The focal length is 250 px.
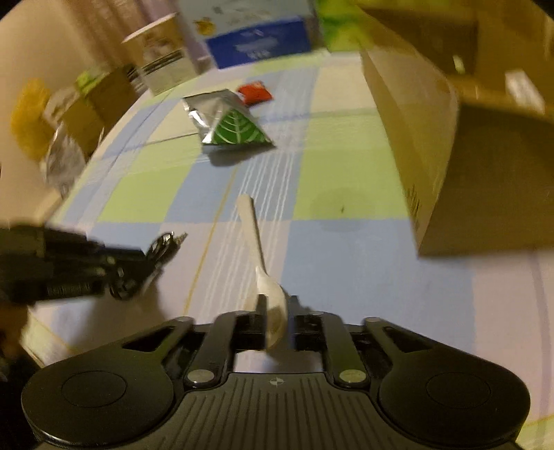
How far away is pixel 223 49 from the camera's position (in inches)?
18.16

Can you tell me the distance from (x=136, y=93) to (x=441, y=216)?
164.7cm

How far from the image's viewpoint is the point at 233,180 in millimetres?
269

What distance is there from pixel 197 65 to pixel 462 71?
1.926 ft

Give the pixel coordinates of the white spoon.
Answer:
(266,277)

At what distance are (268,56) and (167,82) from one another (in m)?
0.262

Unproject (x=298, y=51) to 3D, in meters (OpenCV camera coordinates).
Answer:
(0.049, -0.396, 0.439)

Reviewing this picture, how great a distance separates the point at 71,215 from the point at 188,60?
435 millimetres

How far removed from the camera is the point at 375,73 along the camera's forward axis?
23.7cm

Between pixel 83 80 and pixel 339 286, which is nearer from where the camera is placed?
pixel 339 286

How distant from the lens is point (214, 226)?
0.786 feet

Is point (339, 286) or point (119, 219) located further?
point (119, 219)

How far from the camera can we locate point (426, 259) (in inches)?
6.62

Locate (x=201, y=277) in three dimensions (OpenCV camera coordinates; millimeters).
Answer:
(-63, 32, 211)

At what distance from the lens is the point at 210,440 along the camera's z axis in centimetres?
3.7

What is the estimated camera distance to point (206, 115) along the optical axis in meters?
0.286

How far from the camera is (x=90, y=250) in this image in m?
0.191

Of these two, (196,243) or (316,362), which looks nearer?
(316,362)
